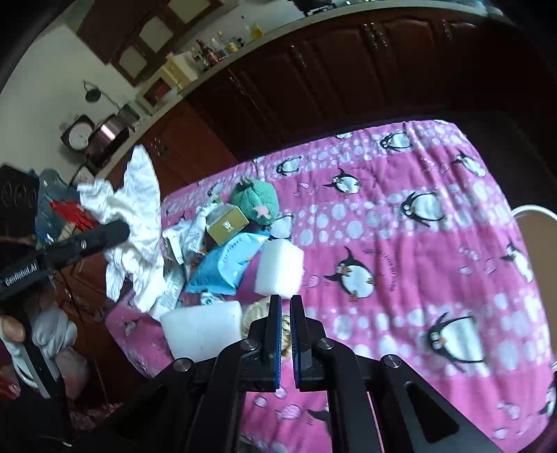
what is distance of the spot at pixel <246, 182> to the camera
A rough figure will do. Spell it out.
thirty-one centimetres
Find out if the spot at pixel <344, 303> is farther than 8 centimetres from the camera
Answer yes or no.
yes
Give the depth of the spot at pixel <338, 290> relative to the camera. A rough figure will do. Spell it out.
twenty-one centimetres
